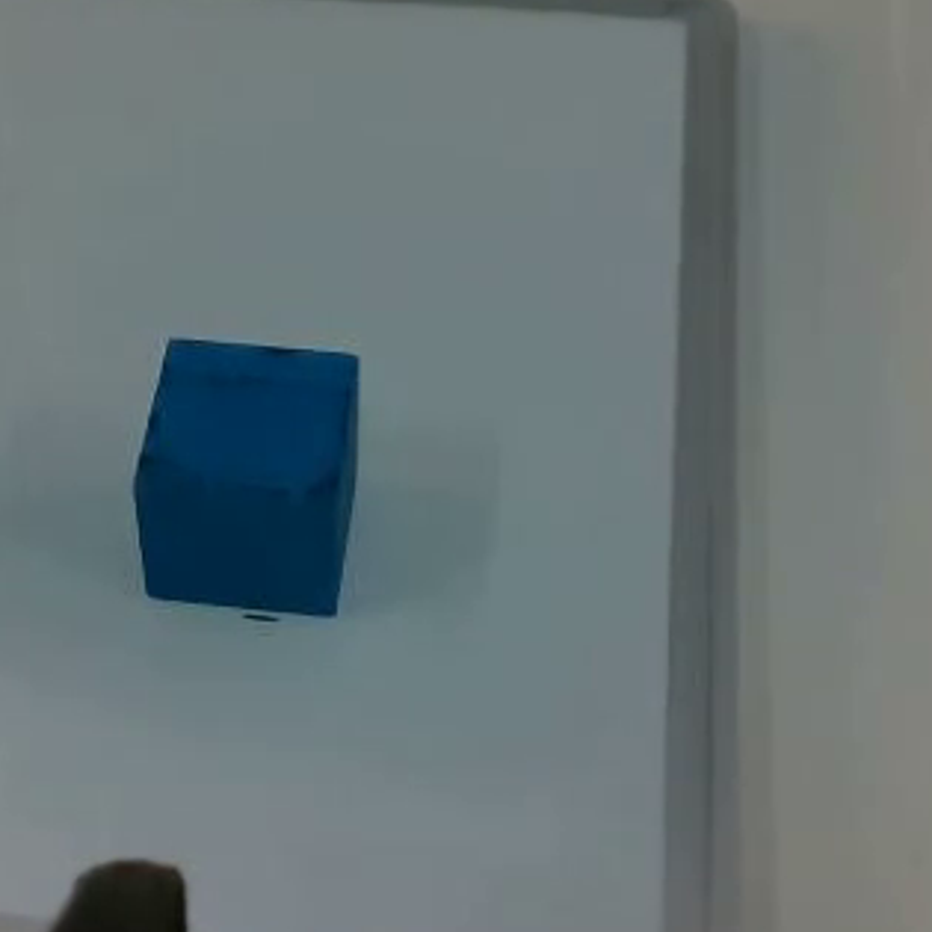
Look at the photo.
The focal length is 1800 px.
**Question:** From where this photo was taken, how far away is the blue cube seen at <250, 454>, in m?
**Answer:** From the viewpoint of this photo, the blue cube seen at <250, 454> is 0.439 m away.

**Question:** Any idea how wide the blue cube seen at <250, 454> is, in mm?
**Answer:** From the image, the width of the blue cube seen at <250, 454> is estimated at 53 mm.

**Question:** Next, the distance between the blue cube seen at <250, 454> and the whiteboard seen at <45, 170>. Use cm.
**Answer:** Straight-line distance, the blue cube seen at <250, 454> to the whiteboard seen at <45, 170>: 19.3 cm.

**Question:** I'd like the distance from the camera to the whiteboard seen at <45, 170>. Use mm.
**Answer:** Along the camera's viewing axis, the whiteboard seen at <45, 170> is 591 mm out.

